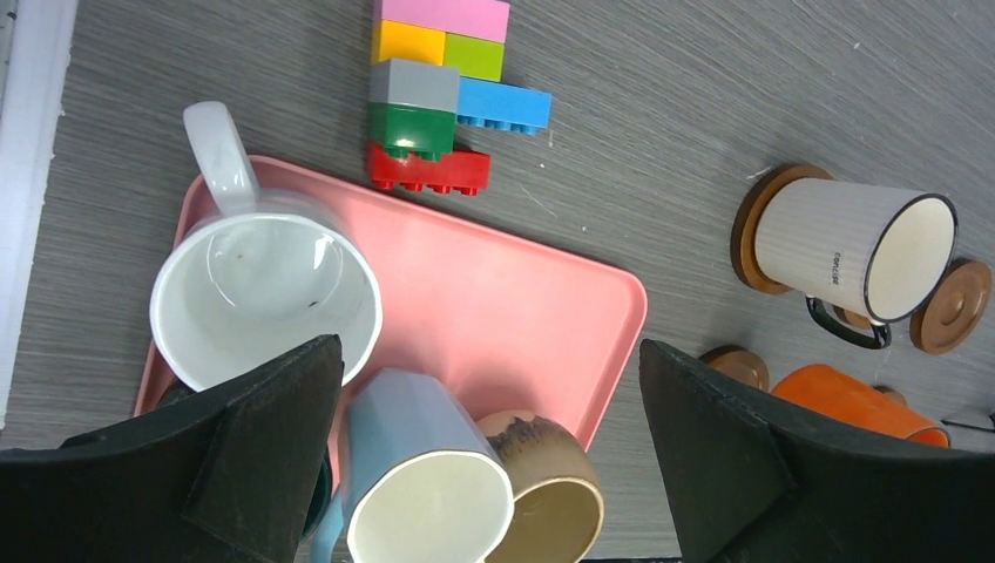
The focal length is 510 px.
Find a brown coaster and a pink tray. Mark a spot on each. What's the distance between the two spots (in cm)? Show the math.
Brown coaster: at (945, 321), depth ≈ 55.4 cm
Pink tray: at (513, 317), depth ≈ 35.4 cm
Difference in the image plane ≈ 48.4 cm
Depth difference = 55.4 − 35.4 = 20.0 cm
Distance = √(difference in the image plane² + depth difference²) = √(48.4² + 20.0²) = 52.4 cm
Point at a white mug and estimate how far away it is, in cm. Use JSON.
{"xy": [854, 241], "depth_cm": 32.5}
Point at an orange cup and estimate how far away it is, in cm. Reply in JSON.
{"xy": [817, 387], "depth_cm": 36.1}
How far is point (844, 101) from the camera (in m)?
0.406
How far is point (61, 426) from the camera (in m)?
0.273
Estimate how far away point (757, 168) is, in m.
0.394
